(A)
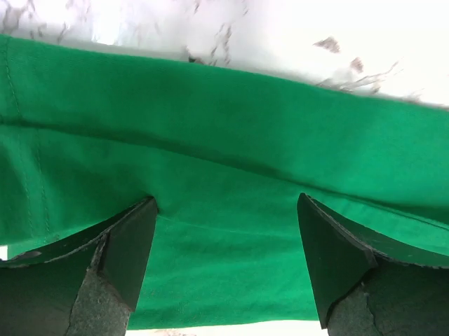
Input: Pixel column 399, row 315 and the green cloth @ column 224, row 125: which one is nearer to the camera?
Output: pixel column 399, row 315
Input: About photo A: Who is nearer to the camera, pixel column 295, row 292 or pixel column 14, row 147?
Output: pixel column 14, row 147
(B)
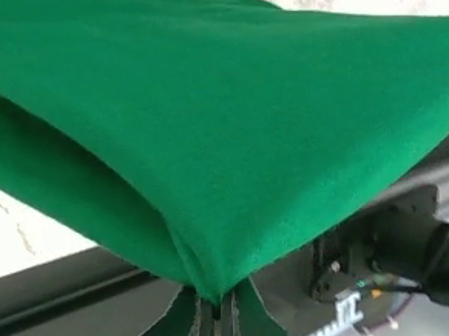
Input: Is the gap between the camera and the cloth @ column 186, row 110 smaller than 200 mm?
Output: yes
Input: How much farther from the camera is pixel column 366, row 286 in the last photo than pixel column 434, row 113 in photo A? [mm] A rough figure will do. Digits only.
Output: 415
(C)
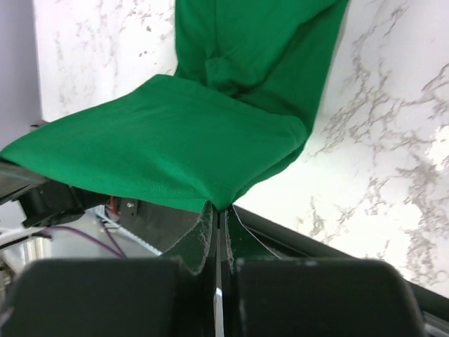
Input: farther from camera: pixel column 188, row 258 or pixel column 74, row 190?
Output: pixel column 74, row 190
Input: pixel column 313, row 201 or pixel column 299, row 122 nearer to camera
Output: pixel column 299, row 122
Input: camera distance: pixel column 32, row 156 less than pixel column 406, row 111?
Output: yes
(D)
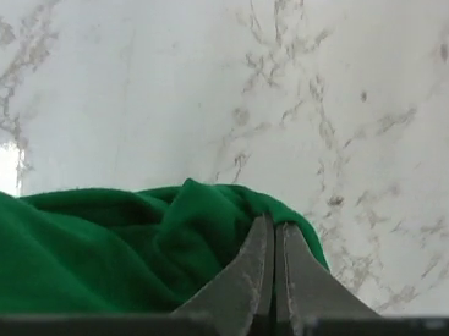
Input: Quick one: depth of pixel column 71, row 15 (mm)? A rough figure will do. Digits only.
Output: 328
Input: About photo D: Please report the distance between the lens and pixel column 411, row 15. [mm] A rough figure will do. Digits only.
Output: 362
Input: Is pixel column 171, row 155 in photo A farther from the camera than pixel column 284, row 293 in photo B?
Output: no
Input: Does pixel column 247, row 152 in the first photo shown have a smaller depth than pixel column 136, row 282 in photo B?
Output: yes
